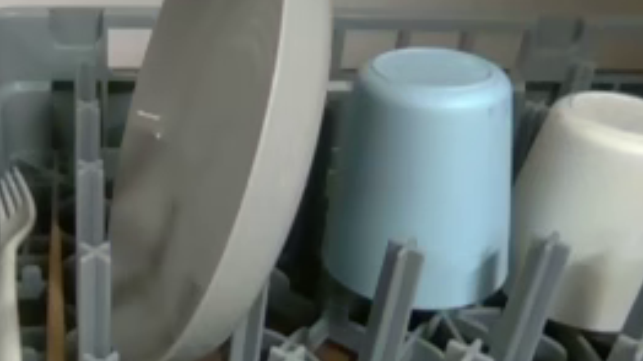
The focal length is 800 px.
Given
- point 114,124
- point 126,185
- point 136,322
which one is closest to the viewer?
point 136,322

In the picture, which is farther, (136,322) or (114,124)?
(114,124)

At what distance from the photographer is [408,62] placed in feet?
1.064

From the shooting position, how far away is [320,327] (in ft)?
1.170

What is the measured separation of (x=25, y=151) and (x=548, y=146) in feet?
0.898

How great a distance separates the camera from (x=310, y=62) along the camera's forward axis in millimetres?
221

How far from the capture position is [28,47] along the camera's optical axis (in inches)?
16.43

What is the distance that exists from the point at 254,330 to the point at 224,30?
12.4 centimetres

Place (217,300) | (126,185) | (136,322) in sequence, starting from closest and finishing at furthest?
(217,300) → (136,322) → (126,185)

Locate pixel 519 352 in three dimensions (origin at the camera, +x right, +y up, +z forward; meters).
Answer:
(0.073, -0.065, 0.326)

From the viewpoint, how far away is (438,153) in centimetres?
30.0

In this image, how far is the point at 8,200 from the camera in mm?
375

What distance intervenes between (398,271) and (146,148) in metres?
0.147

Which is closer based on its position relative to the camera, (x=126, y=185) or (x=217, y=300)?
(x=217, y=300)

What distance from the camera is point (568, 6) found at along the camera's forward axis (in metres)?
0.699

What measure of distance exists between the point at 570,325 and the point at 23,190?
260 mm

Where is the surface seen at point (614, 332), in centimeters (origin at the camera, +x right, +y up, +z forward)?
(12.1, -6.4, 37.0)

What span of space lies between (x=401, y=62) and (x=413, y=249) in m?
0.080

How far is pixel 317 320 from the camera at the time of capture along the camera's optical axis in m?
0.361

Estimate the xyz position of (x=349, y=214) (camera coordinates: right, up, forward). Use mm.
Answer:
(10, -13, 324)

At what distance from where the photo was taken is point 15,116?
1.405 feet

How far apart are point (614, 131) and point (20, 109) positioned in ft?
0.973
